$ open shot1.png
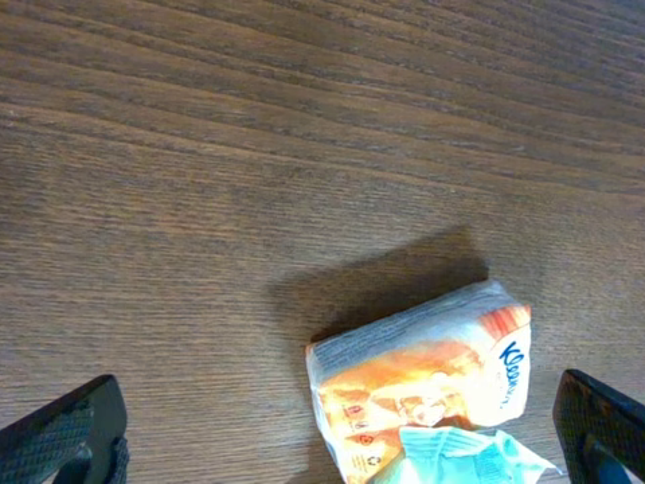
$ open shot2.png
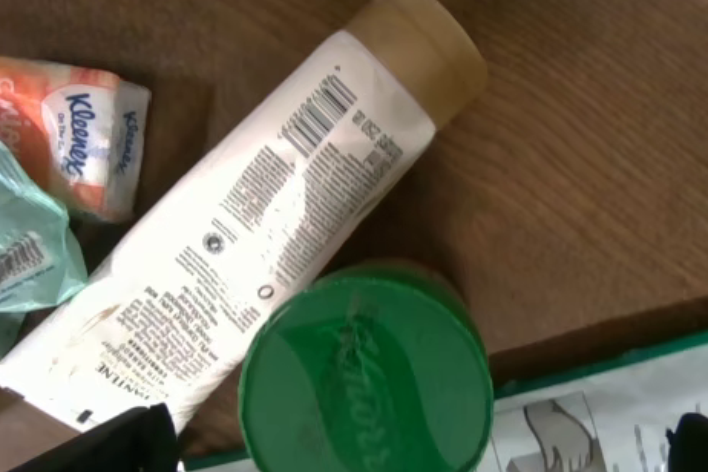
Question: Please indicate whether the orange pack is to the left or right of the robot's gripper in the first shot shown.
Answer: Right.

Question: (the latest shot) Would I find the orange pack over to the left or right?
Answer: Left.

